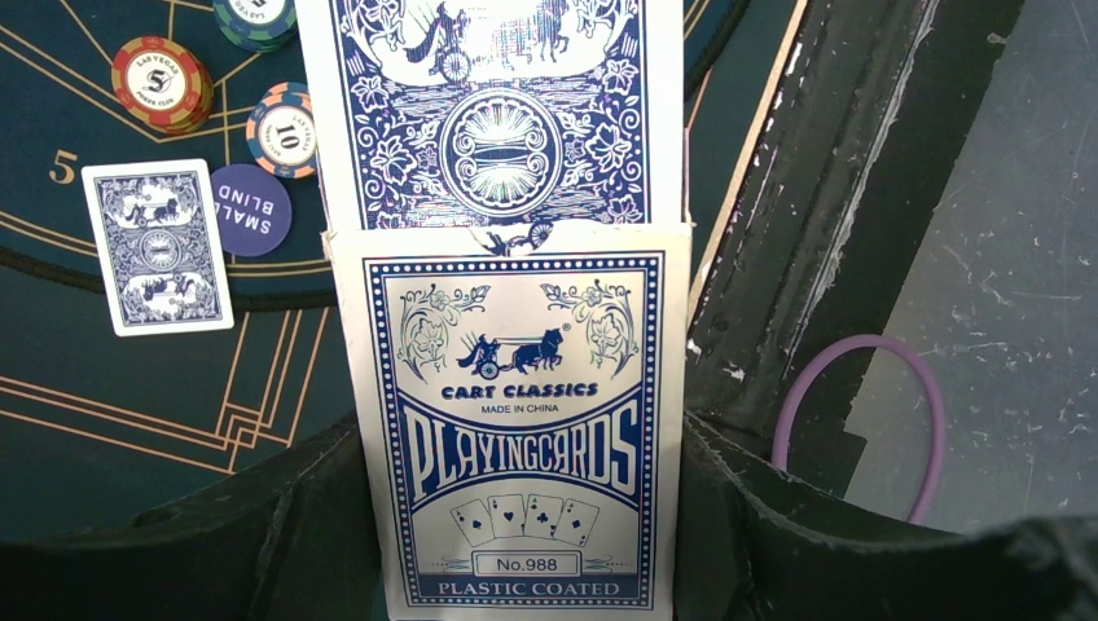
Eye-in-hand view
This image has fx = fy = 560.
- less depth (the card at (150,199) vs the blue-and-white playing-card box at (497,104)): the blue-and-white playing-card box
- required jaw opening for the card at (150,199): 2.5 inches
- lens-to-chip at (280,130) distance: 10.6 inches
